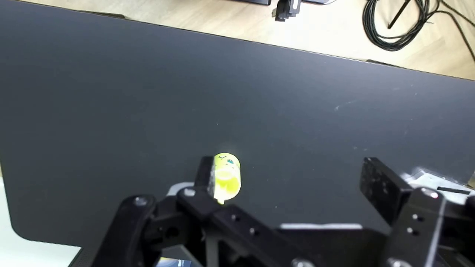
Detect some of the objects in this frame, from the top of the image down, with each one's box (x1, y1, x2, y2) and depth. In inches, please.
- black coiled cable: [363, 0, 475, 62], 56.3 in
- yellow cup: [214, 153, 241, 204], 25.6 in

